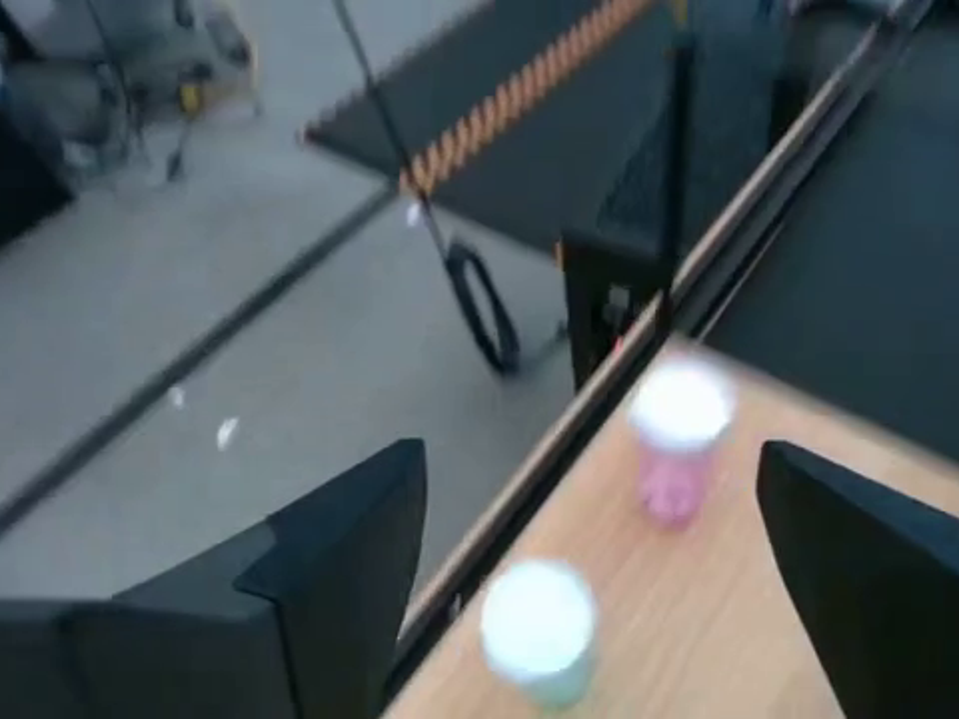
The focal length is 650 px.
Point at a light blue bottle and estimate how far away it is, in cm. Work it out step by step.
Position in the image: (538, 624)
Opposite edges: (482, 634), (594, 634)
Apparent size = 594 - 482 = 112 px
Physical size ≈ 2.5 cm
Distance = focal length * physical size / apparent size = 650 * 2.5 / 112 = 14.5 cm
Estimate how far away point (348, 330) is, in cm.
145.7
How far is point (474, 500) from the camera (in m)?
1.194
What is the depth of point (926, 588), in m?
0.067
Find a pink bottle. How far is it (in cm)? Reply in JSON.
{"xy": [676, 444], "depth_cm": 16.9}
